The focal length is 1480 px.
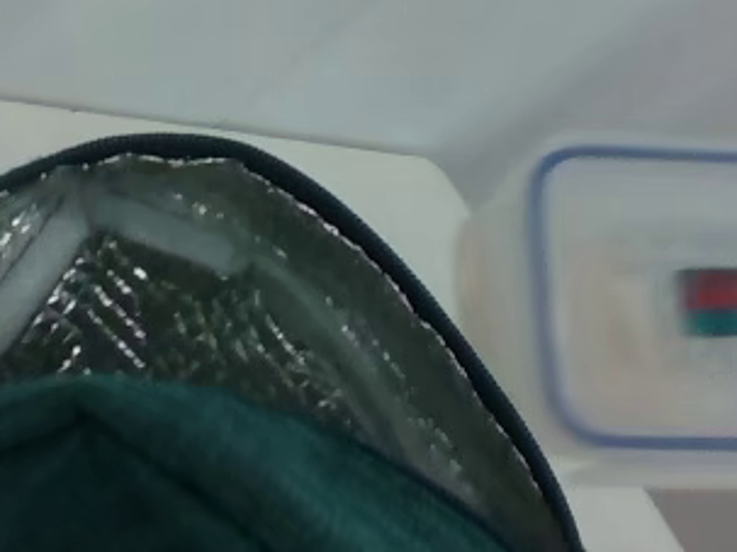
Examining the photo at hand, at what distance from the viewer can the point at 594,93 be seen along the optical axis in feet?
3.284

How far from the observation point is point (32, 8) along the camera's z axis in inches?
20.76

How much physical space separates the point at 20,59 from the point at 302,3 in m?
0.141

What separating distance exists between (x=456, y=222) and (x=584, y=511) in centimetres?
19.4

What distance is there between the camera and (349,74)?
2.447 ft

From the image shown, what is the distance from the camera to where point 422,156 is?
92.5 centimetres

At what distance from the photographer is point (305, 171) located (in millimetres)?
770

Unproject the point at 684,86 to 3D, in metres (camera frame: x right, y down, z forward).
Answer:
(0.225, -0.136, 1.099)

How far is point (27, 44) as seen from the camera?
21.60 inches

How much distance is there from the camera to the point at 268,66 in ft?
2.243

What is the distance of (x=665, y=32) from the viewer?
961 mm

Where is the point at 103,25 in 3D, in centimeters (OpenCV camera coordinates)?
(-10.2, -9.7, 56.6)

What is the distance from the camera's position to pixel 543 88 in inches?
36.75

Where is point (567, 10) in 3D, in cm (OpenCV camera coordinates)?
(10.8, -14.6, 83.2)
